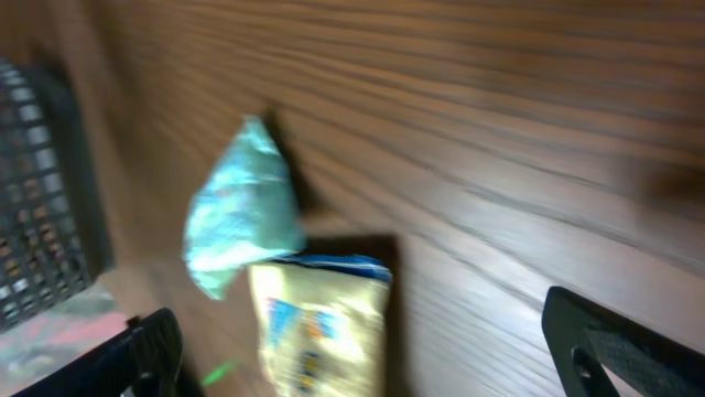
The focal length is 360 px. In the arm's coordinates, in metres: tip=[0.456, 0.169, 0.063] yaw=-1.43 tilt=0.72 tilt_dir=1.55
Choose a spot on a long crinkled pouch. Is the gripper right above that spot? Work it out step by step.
Long crinkled pouch: at (243, 231)
Spot straight below the gripper: (467, 238)
Error right in the image ≈ -0.109 m
Error up in the image ≈ -0.017 m
Image right, in the arm's axes = (cos(yaw), sin(yaw)) = (cos(-1.43), sin(-1.43)) = (0.140, -0.990)
Image up, in the arm's axes = (-sin(yaw), cos(yaw)) = (0.990, 0.140)
Move = error right × image right + error up × image up = -0.109 × (0.140, -0.990) + (-0.017) × (0.990, 0.140) = (-0.032, 0.106) m
New position = tip + move = (0.456, 0.169) + (-0.032, 0.106) = (0.424, 0.275) m
Distance to move = √((-0.032)² + 0.106²) = 0.111 m
Lined up (within 0.02 m)? 0.111 ≥ 0.02, so no
